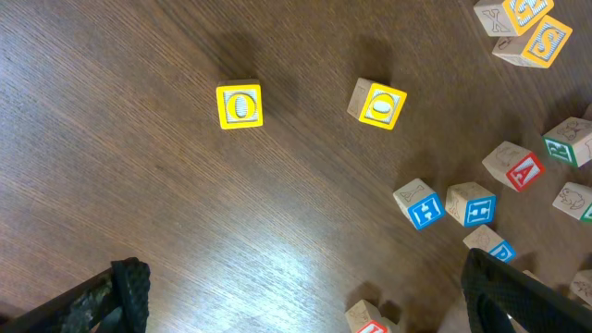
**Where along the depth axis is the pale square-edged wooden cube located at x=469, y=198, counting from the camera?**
It's roughly 28.0cm from the lens.

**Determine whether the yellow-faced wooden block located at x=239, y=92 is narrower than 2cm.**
nope

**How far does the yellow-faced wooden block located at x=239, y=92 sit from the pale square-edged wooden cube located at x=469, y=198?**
About 22.9cm apart.

